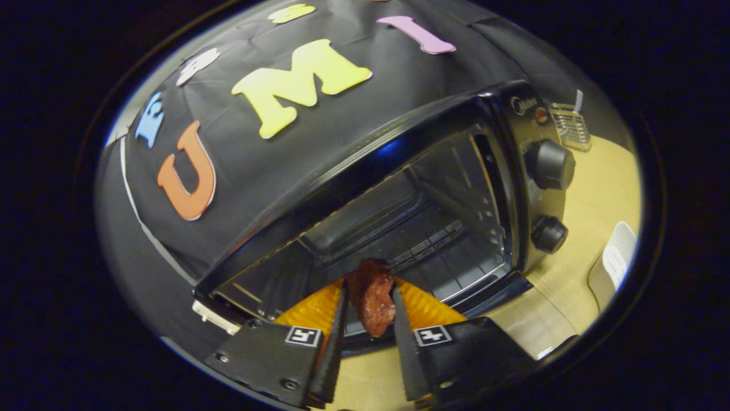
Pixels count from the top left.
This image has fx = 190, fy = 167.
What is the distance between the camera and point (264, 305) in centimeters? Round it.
15 centimeters
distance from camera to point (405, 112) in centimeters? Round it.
42 centimeters
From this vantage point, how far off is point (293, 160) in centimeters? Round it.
43 centimeters
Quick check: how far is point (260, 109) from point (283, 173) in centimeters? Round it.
24 centimeters
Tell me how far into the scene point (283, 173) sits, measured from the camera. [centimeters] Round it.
44 centimeters
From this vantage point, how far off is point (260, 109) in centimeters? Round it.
38 centimeters
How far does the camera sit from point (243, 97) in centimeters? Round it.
35 centimeters
